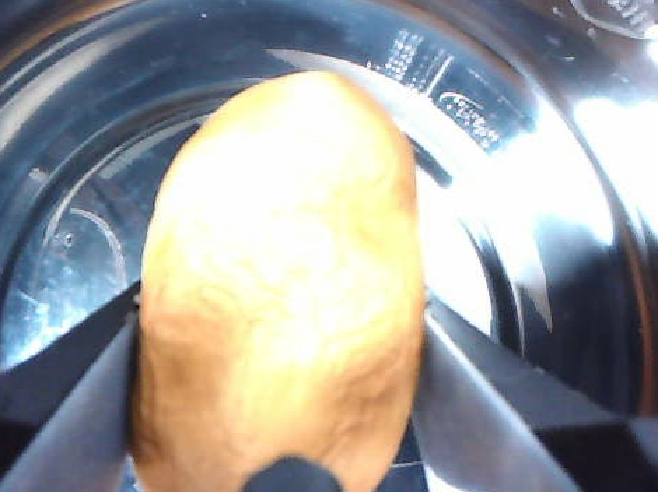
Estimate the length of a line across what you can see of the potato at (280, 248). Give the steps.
Physical span ≈ 6.1 cm
Endpoints: (274, 460), (285, 76)
Span in the image = √((285 − 274)² + (460 − 76)²) = 384 px
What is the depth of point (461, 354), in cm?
10.1
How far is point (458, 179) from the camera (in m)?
0.17
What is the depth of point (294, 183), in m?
0.10
